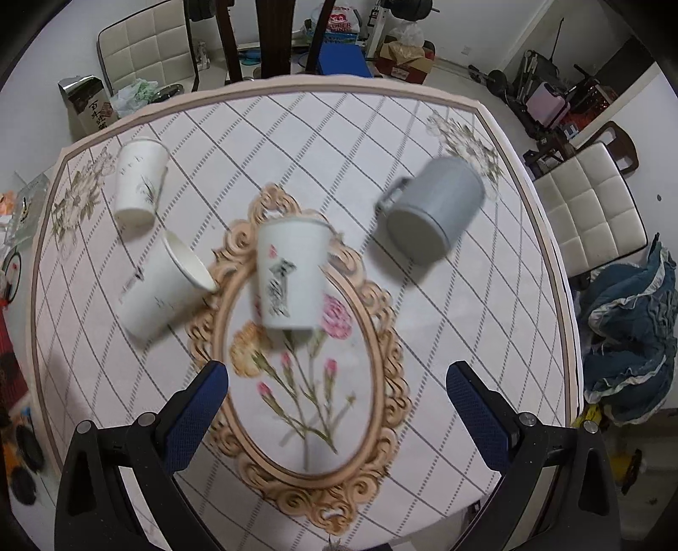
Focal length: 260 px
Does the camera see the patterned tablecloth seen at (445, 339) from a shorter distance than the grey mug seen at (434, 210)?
nope
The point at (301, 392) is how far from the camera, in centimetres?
The point at (301, 392) sits about 23.7 cm away.
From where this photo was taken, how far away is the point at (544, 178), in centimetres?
That's 69.2 cm.
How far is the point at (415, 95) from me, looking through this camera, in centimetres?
I'd say 36.7 cm.
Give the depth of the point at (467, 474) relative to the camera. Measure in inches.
About 9.4 in.
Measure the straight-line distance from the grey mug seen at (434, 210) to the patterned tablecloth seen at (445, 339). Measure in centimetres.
I'd say 14.3 cm.
